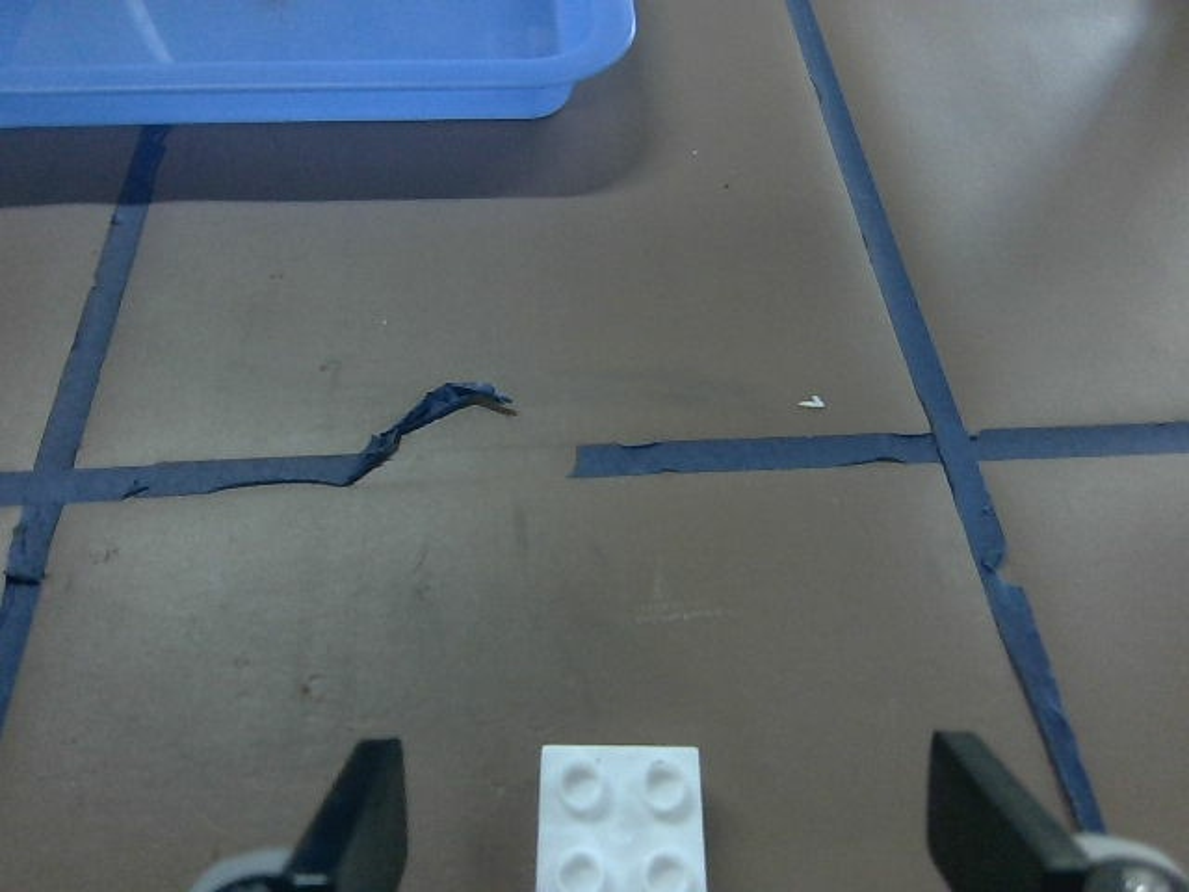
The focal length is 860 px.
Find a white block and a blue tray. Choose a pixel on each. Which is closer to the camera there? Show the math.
White block: at (621, 807), depth ≈ 16.5 cm
Blue tray: at (320, 73), depth ≈ 26.1 cm
Comparison: 16.5 < 26.1
Closer to the camera: white block
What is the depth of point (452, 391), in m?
0.240
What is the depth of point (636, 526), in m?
0.221
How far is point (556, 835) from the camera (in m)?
0.162
